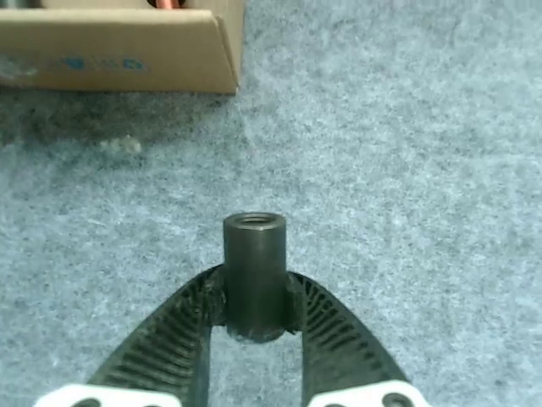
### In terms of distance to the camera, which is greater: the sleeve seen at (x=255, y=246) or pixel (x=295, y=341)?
Pixel (x=295, y=341).

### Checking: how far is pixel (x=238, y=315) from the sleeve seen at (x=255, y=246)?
Around 0.021 m.

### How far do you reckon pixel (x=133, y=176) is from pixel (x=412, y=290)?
Around 0.128 m.

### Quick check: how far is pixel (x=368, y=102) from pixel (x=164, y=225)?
Around 0.104 m.

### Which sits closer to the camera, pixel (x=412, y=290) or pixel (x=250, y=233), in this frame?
Pixel (x=250, y=233).

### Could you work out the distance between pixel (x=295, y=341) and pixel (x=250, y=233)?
Around 0.069 m.

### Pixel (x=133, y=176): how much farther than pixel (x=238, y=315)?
Around 0.057 m.

